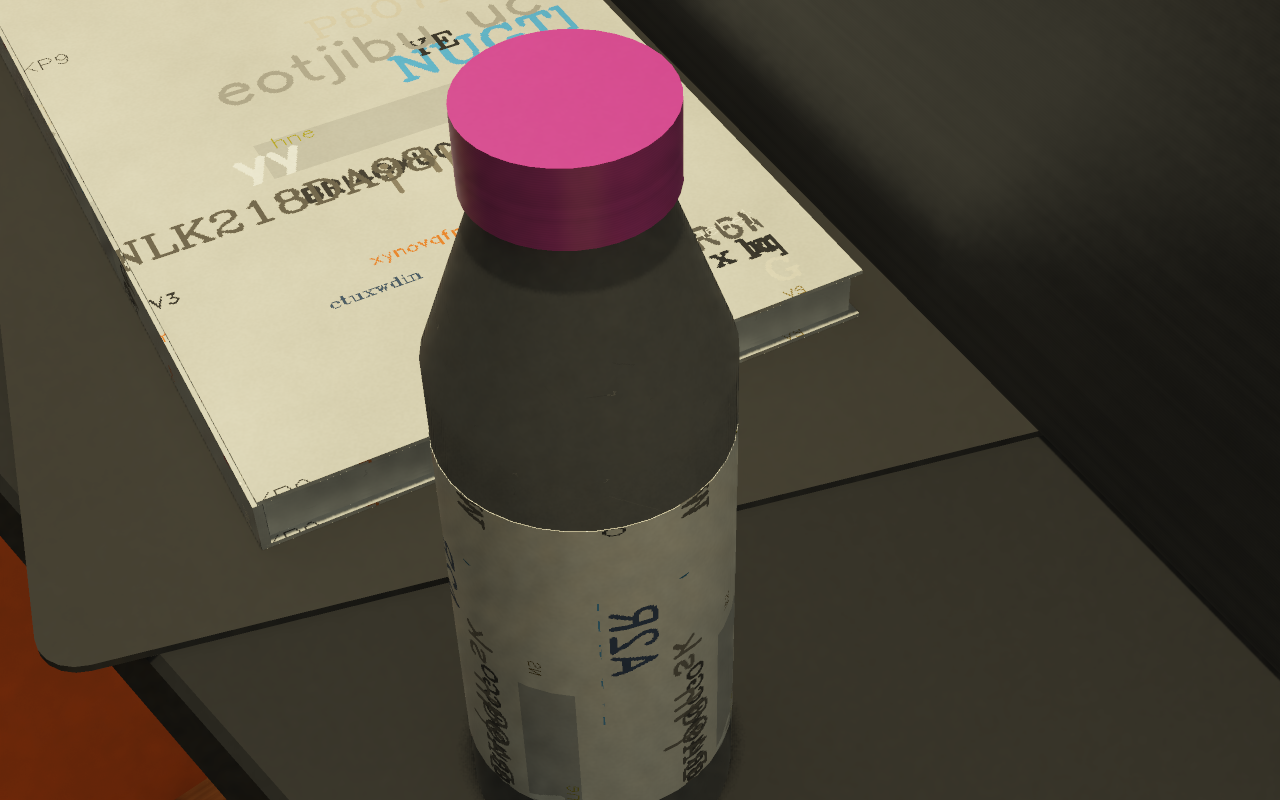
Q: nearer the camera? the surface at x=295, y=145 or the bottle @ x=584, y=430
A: the bottle @ x=584, y=430
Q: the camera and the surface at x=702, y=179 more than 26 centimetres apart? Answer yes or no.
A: yes
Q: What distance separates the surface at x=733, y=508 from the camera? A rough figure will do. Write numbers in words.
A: twenty-nine centimetres
